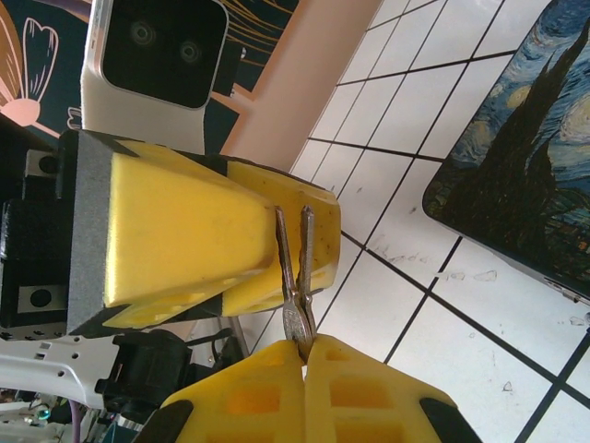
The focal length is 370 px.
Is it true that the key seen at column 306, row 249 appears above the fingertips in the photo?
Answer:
Yes
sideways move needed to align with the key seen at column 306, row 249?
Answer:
Right by 1 millimeter
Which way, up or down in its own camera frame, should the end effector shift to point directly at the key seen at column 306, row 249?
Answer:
Up
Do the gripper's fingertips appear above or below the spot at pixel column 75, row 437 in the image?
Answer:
Above
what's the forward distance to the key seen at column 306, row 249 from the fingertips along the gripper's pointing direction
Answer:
Approx. 14 millimeters
